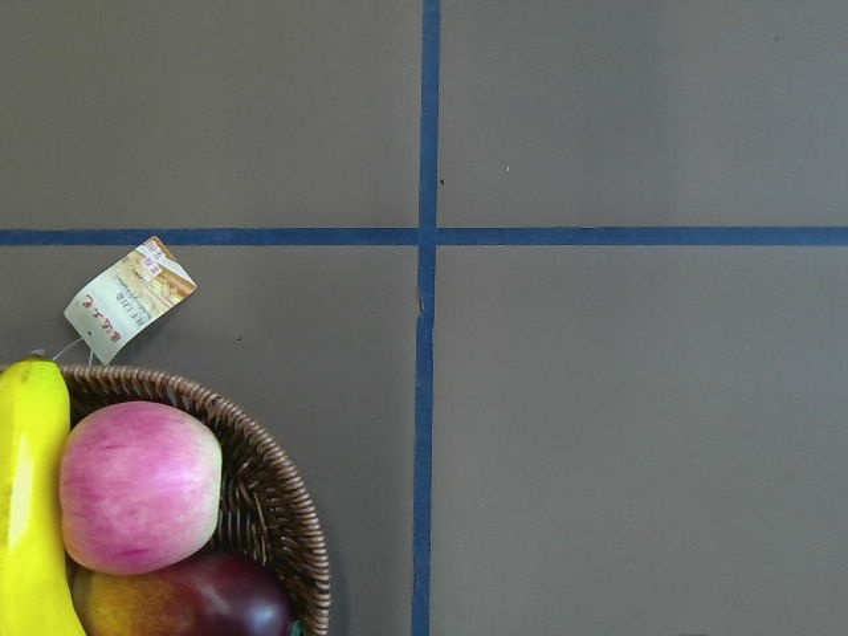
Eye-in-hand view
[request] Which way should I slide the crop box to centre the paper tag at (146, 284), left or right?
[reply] left
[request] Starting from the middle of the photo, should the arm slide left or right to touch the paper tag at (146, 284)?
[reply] left
